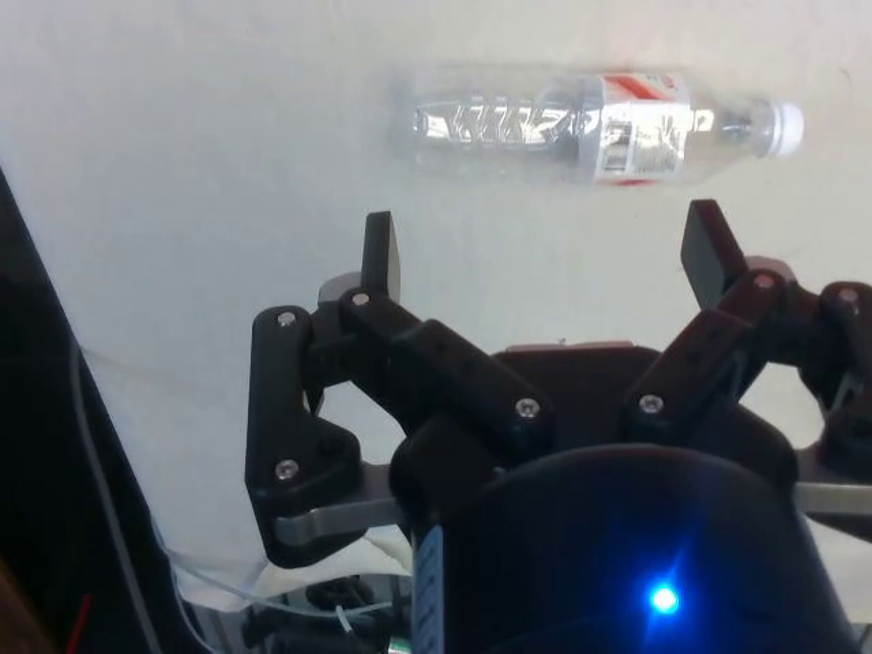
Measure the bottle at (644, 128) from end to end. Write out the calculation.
Physical span ≈ 23.5 cm
Edges: (404, 121), (801, 133)
Span in pixels = √((801 - 404)² + (133 - 121)²) = 397 px
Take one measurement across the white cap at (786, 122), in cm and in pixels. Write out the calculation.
Physical span ≈ 3.0 cm
Edges: (783, 156), (788, 103)
Span in pixels = √((788 - 783)² + (156 - 103)²) = 53 px
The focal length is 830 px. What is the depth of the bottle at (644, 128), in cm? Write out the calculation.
Depth = focal length · physical span / span in pixels = 830 · 23.5 / 397 = 49.1 cm
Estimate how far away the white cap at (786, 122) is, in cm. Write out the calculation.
Depth = focal length · physical span / span in pixels = 830 · 3.0 / 53 = 47.0 cm
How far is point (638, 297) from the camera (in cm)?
61.6
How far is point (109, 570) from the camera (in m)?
1.018
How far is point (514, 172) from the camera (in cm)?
54.6
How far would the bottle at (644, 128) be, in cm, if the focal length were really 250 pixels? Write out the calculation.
Depth = focal length · physical span / span in pixels = 250 · 23.5 / 397 = 14.8 cm
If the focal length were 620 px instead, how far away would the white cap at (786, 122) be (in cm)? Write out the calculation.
Depth = focal length · physical span / span in pixels = 620 · 3.0 / 53 = 35.1 cm
